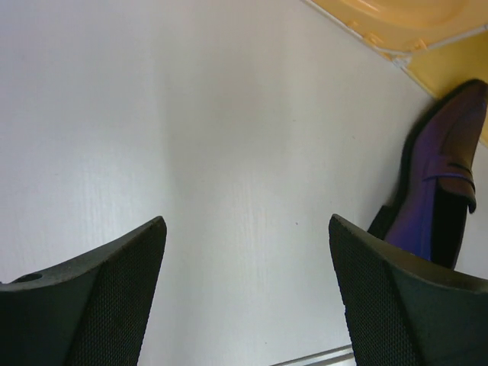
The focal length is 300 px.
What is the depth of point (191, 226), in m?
0.365
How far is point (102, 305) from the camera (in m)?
0.086
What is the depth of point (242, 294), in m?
0.397
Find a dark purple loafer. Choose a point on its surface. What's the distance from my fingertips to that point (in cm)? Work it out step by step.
Where the fingertips would meet: pixel (244, 221), depth ≈ 14.9 cm
Dark purple loafer: pixel (422, 223), depth ≈ 36.7 cm
Ahead = object depth - fingertip depth = 36.7 - 14.9 = 21.8 cm
Right of the fingertips ≈ 21.8 cm
Down from the fingertips ≈ 2.9 cm
Total distance = √(ahead² + right² + down²) = √(21.8² + 21.8² + 2.9²) = 31.0 cm
